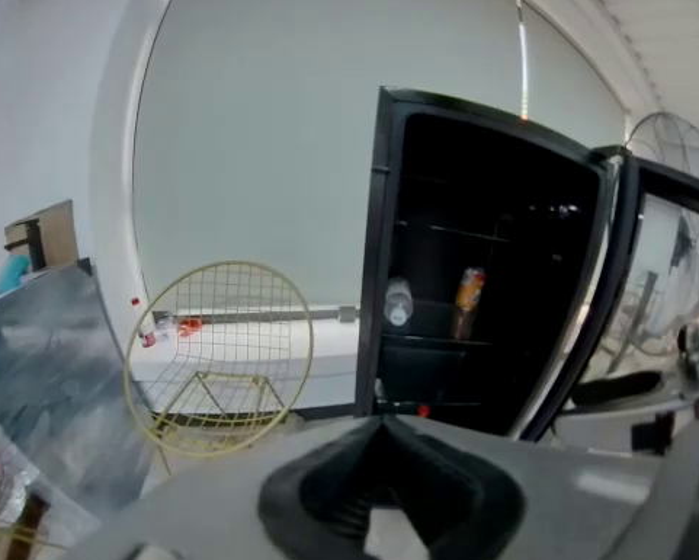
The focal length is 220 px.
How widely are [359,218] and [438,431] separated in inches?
33.29

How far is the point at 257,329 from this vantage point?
35.94 inches

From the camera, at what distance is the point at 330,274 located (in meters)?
0.922

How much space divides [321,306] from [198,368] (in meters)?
0.570

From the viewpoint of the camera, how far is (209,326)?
902 millimetres

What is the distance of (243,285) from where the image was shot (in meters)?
0.890

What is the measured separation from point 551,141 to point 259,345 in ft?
3.318

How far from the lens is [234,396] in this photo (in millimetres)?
805

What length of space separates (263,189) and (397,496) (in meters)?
0.897

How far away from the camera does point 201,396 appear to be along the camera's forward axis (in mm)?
766

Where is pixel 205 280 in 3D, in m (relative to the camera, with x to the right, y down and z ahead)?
(-0.606, -0.012, 0.855)

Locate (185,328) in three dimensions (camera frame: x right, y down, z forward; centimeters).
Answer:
(-75.2, 19.6, 87.4)

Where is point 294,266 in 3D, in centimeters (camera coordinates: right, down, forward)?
(-22.5, -5.5, 89.1)

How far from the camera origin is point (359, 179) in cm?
81.4

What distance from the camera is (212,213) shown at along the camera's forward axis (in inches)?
30.26

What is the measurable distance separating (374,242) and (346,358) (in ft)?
2.134

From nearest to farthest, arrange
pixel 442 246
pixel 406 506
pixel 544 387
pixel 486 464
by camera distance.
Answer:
pixel 486 464 → pixel 406 506 → pixel 544 387 → pixel 442 246

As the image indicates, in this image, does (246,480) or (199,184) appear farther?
(199,184)

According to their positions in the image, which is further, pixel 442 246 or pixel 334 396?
pixel 334 396

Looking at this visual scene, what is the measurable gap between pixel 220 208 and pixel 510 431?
111.5cm

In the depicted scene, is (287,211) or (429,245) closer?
(429,245)

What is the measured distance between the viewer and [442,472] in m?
0.053

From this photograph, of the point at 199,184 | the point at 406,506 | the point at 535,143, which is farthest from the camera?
the point at 199,184
